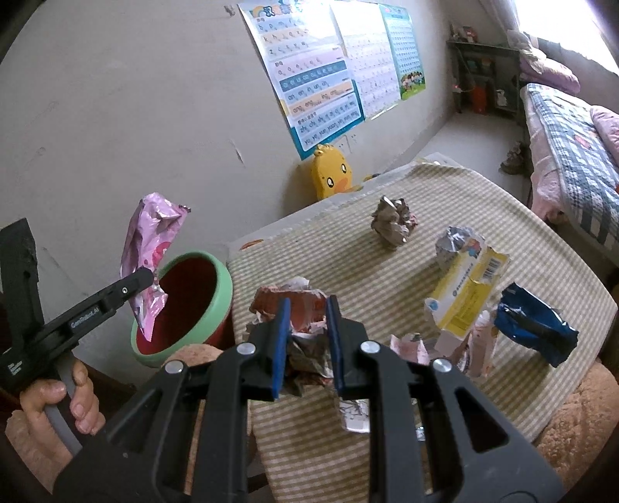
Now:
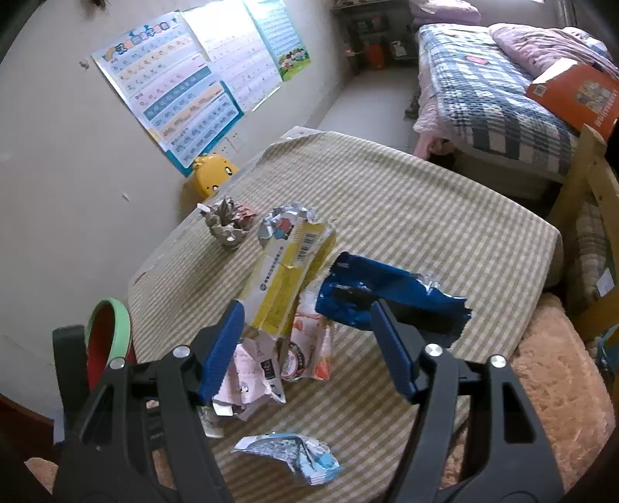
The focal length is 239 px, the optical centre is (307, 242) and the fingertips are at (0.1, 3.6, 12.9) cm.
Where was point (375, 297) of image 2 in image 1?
[530, 320]
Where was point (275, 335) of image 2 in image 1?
[461, 336]
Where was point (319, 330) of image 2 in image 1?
[487, 339]
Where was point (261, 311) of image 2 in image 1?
[448, 314]
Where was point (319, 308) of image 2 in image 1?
[496, 320]
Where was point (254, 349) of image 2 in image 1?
[430, 347]
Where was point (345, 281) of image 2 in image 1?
[511, 304]
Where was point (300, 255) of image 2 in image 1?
[485, 275]
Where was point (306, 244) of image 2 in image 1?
[491, 267]
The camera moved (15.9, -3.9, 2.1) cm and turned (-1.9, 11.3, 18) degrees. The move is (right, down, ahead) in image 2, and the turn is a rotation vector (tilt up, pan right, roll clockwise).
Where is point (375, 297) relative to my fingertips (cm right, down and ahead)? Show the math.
Same point in image 1: (530, 320)
Lens distortion: too large to triangulate
Depth by eye ≈ 18.2 cm
Right of the camera ≈ 5.4 cm
Down from the camera ≈ 4.4 cm
Offset = (right, down, depth) - fingertips = (5.4, 4.4, 18.2) - (0.1, 3.6, 12.9) = (5.3, 0.8, 5.3) cm
Would the fingertips close on that exact spot? no
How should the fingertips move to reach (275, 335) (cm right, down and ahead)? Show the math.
Same point in image 1: (461, 336)
Lens distortion: too large to triangulate
Depth by eye ≈ 19.3 cm
Right of the camera ≈ -2.8 cm
Down from the camera ≈ 7.9 cm
Offset = (right, down, depth) - fingertips = (-2.8, 7.9, 19.3) - (0.1, 3.6, 12.9) = (-2.9, 4.3, 6.4) cm
Would the fingertips close on that exact spot? no
